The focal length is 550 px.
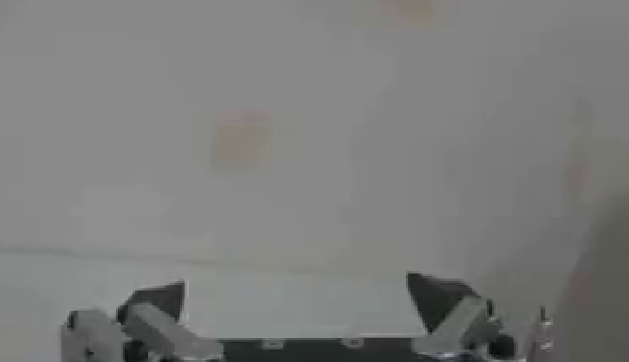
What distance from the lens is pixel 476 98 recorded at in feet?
1.928

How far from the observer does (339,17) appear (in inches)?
21.21

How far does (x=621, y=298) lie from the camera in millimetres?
703

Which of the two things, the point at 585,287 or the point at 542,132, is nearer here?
the point at 542,132

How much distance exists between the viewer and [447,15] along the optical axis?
0.551 meters

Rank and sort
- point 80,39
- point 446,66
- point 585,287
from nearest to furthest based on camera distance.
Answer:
point 80,39 < point 446,66 < point 585,287

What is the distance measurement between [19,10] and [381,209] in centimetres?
42.5

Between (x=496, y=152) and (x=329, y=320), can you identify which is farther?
(x=496, y=152)

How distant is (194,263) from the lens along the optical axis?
2.007ft

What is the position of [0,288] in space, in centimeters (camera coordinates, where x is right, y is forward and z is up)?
(-30.4, 51.4, -10.5)

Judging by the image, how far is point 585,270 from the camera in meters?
0.682

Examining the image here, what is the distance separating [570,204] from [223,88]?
1.356ft

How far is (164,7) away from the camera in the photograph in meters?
0.516

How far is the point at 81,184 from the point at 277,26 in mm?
265

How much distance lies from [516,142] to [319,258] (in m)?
0.251

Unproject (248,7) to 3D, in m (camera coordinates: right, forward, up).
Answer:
(-0.064, 0.525, 0.168)

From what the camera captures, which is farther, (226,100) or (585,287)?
(585,287)

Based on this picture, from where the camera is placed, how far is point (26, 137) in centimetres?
54.5

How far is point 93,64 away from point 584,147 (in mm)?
530

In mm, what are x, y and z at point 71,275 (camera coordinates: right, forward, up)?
(-252, 555, -98)

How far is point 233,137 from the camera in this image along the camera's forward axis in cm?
57.0

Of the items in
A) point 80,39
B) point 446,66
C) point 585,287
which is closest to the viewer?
point 80,39

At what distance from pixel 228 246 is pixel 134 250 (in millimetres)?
105
